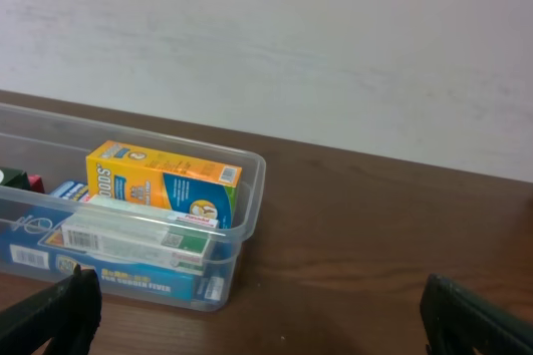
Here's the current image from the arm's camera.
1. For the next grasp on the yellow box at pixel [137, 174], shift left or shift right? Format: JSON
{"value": "left"}
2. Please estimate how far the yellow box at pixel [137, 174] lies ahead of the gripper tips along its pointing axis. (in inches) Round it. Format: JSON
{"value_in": 8}
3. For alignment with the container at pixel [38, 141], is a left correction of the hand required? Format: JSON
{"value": true}
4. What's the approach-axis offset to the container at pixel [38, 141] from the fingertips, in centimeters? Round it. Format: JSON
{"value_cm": 25}
